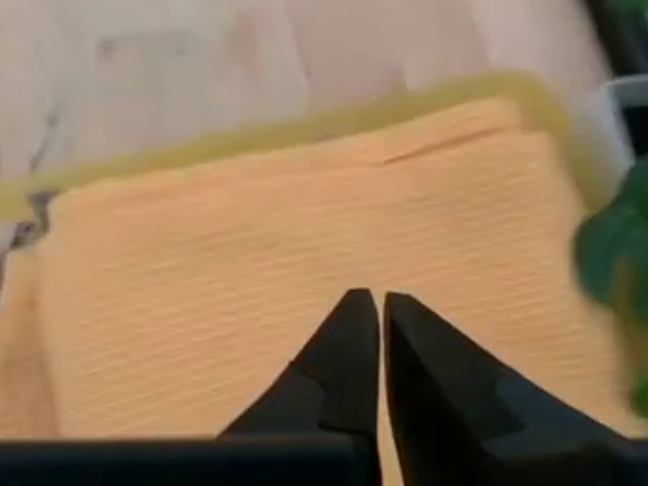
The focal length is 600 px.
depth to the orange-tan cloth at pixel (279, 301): 0.177m
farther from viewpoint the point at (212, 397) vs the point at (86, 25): The point at (86, 25)
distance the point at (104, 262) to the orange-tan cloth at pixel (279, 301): 0.052m
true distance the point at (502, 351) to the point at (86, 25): 0.235m
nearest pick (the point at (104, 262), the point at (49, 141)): The point at (104, 262)
